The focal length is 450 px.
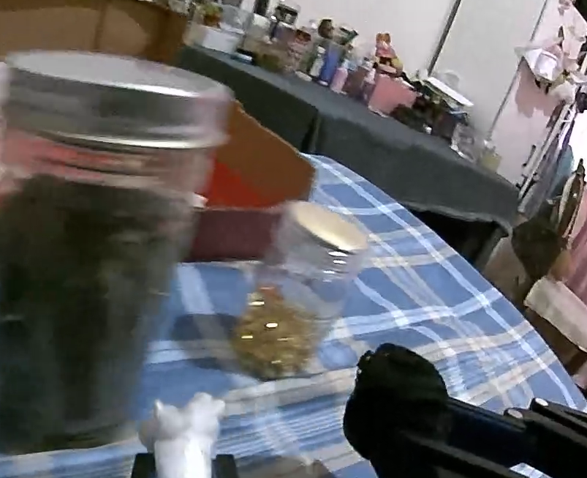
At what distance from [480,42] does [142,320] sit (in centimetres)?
212.7

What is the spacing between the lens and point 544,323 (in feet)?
6.253

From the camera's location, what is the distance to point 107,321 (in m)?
0.110

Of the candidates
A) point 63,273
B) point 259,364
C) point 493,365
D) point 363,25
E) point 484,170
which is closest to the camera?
point 63,273

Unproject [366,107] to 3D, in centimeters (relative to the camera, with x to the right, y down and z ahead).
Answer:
(24.9, -43.1, 140.9)

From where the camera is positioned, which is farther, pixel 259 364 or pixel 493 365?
pixel 493 365

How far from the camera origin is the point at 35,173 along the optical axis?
3.44 inches

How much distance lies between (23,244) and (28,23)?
0.360 meters

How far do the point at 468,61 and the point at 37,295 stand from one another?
2.129 metres

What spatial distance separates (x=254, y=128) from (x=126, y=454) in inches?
9.99

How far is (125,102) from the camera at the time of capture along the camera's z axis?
0.083 m

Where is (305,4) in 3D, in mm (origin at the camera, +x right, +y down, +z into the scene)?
(91, -850, 1468)

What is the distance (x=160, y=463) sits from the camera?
3.89 inches

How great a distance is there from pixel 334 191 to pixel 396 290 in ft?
0.595

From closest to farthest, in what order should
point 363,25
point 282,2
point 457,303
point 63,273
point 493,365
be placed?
point 63,273 < point 493,365 < point 457,303 < point 282,2 < point 363,25

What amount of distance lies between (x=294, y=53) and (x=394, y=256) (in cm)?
104.8

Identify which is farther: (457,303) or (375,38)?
(375,38)

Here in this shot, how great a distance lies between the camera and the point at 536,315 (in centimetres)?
194.9

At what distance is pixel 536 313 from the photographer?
1.943m

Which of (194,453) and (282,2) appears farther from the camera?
(282,2)

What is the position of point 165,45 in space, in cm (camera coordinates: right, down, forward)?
(-11.7, -20.7, 42.7)

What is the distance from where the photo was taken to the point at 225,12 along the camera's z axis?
4.242 ft

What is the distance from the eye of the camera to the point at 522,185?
80.30 inches
